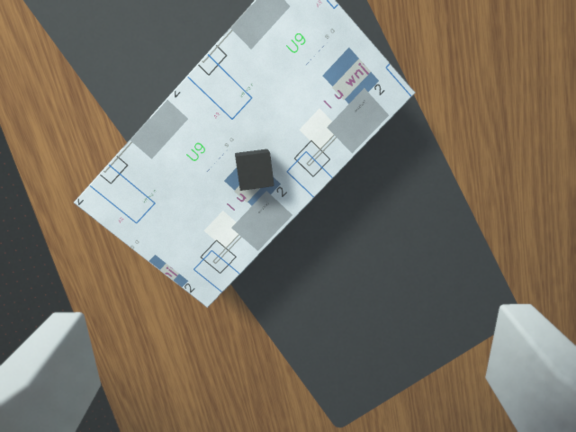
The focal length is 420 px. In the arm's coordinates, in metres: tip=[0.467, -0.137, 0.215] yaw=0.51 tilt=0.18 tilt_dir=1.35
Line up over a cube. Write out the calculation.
Cube: at (254, 169)
Spot straight below the gripper: (252, 186)
Offset right in the image: about 0.001 m
Offset up in the image: about 0.013 m
Image right, in the arm's axes = (cos(yaw), sin(yaw)) = (cos(0.51), sin(0.51)) = (0.873, 0.488)
Image up, in the arm's axes = (-sin(yaw), cos(yaw)) = (-0.488, 0.873)
Move = offset right * image right + offset up * image up = 0.001 * (0.873, 0.488) + 0.013 * (-0.488, 0.873) = (-0.005, 0.012) m
Target = tip + move = (0.467, -0.137) + (-0.005, 0.012) = (0.462, -0.125) m
Length of the move = sqrt((-0.005)^2 + 0.012^2) = 0.013 m
Lined up before the move (within 0.02 m)? 0.013 < 0.02, so yes
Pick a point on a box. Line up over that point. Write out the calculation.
Box: at (230, 106)
Spot straight below the gripper: (252, 186)
Offset right in the image: about -0.014 m
Offset up in the image: about 0.061 m
Image right, in the arm's axes = (cos(yaw), sin(yaw)) = (cos(0.51), sin(0.51)) = (0.873, 0.488)
Image up, in the arm's axes = (-sin(yaw), cos(yaw)) = (-0.488, 0.873)
Move = offset right * image right + offset up * image up = -0.014 * (0.873, 0.488) + 0.061 * (-0.488, 0.873) = (-0.042, 0.046) m
Target = tip + move = (0.467, -0.137) + (-0.042, 0.046) = (0.425, -0.091) m
Length of the move = sqrt((-0.042)^2 + 0.046^2) = 0.062 m
Lined up before the move (within 0.02 m)? 0.062 >= 0.02, so no
